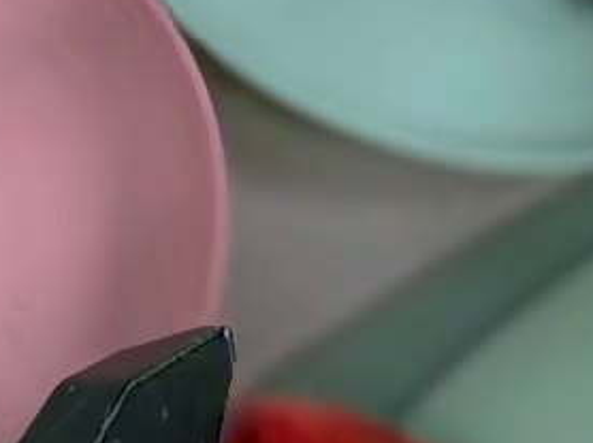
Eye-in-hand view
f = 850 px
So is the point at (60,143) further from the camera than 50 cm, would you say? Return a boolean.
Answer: False
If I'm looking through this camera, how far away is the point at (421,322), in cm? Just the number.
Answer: 18.8
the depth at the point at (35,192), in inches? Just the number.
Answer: 7.7
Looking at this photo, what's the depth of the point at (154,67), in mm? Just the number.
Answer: 199
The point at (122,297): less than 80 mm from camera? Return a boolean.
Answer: False
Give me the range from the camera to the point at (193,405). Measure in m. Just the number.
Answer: 0.091
